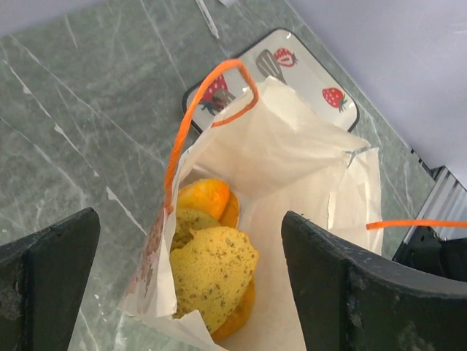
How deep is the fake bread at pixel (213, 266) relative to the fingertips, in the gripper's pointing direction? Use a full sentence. In the pointing direction, the distance still to close between the jaws and the fake bread at pixel (213, 266) is 4.6 cm.
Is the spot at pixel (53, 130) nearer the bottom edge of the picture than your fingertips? No.
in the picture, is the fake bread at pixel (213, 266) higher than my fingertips No.
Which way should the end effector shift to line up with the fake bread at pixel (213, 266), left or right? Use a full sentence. To bring the tool in line with the fake bread at pixel (213, 266), nudge it right.
